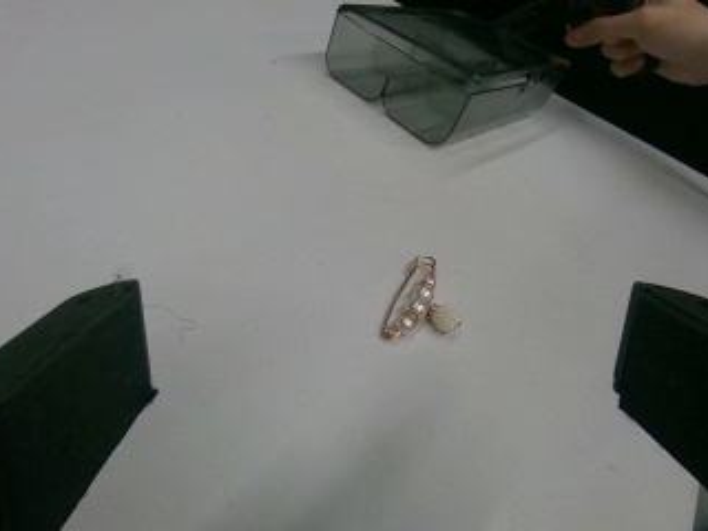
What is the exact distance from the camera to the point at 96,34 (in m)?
0.294

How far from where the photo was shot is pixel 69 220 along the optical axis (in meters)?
0.180

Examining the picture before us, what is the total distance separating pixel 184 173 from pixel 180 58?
129mm

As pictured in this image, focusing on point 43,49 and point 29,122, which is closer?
point 29,122

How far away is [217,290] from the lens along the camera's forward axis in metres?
0.180

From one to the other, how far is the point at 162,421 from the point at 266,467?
0.109 feet

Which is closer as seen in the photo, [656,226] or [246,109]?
[246,109]

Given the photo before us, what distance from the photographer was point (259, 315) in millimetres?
178

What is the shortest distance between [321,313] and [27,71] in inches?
8.00

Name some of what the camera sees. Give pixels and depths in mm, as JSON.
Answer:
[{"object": "pearl brooch pin", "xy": [419, 304], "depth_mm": 207}]

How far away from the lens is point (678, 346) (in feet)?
0.247

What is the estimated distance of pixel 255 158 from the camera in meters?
0.252

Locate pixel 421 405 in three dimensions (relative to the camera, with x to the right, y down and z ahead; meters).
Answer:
(0.024, 0.051, 0.175)

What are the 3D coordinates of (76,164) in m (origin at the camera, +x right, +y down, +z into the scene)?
(-0.121, -0.044, 0.203)

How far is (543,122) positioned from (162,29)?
0.340 metres

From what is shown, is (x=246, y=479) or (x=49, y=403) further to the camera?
(x=246, y=479)

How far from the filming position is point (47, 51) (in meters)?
0.260

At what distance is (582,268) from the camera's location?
11.25 inches
